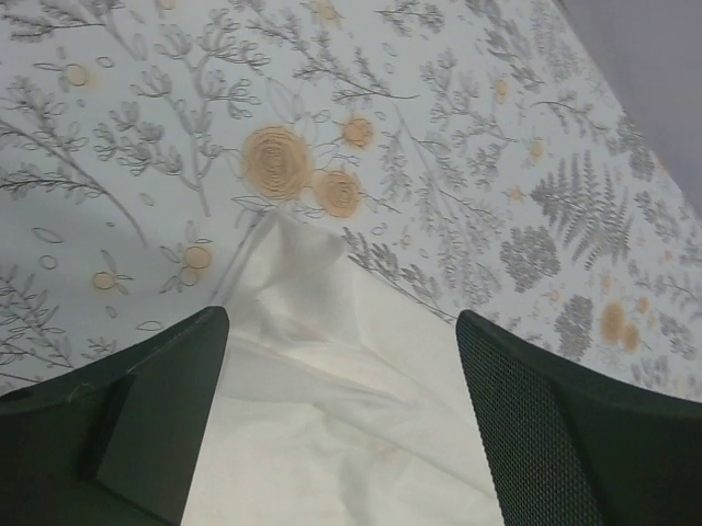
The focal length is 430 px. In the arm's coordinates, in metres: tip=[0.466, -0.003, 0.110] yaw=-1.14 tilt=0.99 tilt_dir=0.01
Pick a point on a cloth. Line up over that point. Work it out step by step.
Cloth: at (330, 429)
Where the gripper would land: (248, 300)
Offset right in the picture ≈ 0.052 m
Offset up in the picture ≈ -0.079 m
Picture right, in the arm's axes = (cos(yaw), sin(yaw)) = (cos(-1.14), sin(-1.14)) = (0.418, -0.909)
Picture up, in the arm's axes = (-sin(yaw), cos(yaw)) = (0.909, 0.418)
Move = offset right × picture right + offset up × picture up = 0.052 × (0.418, -0.909) + (-0.079) × (0.909, 0.418) = (-0.050, -0.080) m
Target = tip + move = (0.466, -0.003) + (-0.050, -0.080) = (0.416, -0.083) m
Length of the move = √((-0.050)² + (-0.080)²) = 0.094 m
Lined up before the move (within 0.02 m)? 0.094 ≥ 0.02, so no
